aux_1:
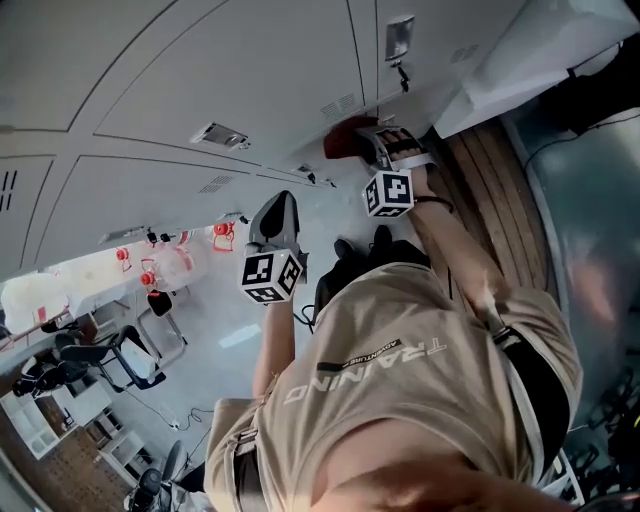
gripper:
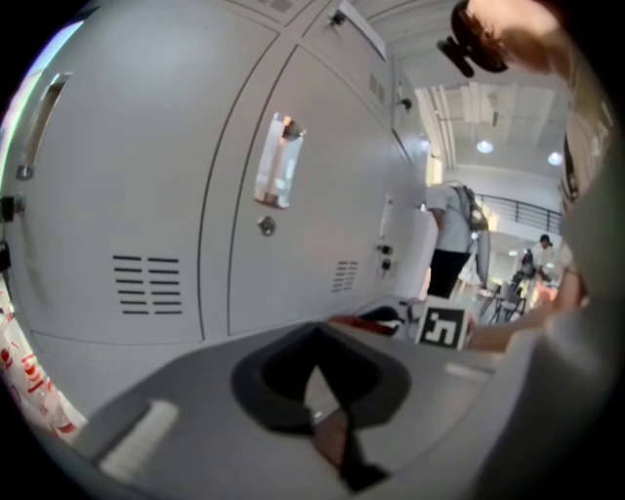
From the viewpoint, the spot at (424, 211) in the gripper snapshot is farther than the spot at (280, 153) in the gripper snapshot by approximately 37 centimeters.
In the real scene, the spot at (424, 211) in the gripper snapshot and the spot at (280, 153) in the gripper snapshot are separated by 61 centimeters, point to point.
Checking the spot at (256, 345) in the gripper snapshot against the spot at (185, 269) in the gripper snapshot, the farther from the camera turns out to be the spot at (185, 269) in the gripper snapshot.
